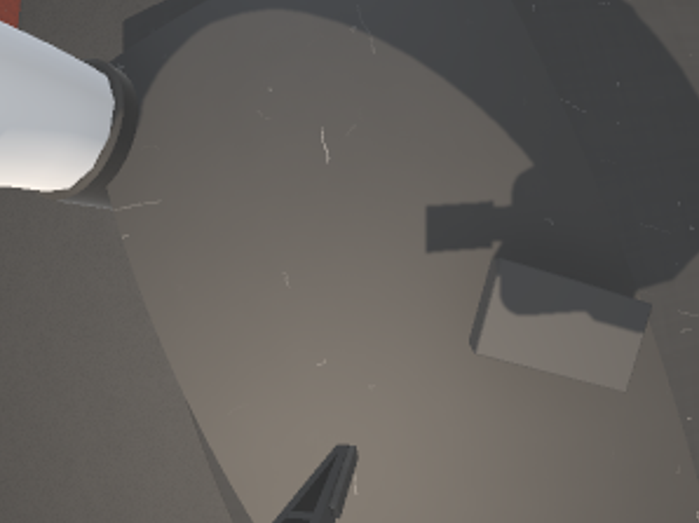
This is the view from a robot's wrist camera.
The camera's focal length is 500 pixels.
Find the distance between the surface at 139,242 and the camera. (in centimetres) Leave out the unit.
29.3

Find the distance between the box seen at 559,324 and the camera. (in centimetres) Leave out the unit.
20.9

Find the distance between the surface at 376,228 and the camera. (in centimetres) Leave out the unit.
26.8

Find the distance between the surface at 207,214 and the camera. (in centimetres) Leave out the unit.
28.5

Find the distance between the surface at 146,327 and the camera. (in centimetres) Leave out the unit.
103.7

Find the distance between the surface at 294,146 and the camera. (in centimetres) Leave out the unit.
27.7

